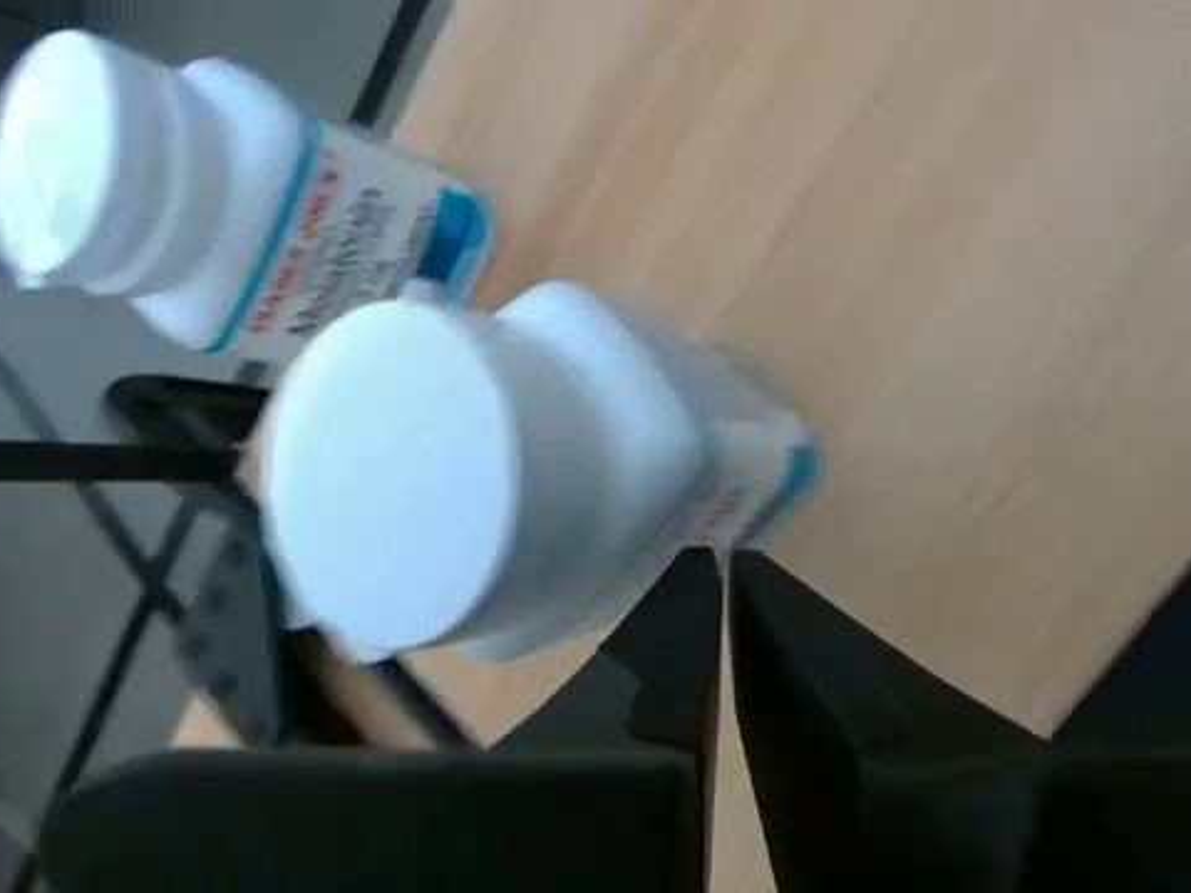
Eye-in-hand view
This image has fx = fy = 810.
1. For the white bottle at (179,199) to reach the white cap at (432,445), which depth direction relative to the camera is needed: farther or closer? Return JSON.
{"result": "closer"}
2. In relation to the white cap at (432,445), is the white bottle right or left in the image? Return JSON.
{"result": "left"}
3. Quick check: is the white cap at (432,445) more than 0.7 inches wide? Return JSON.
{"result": true}
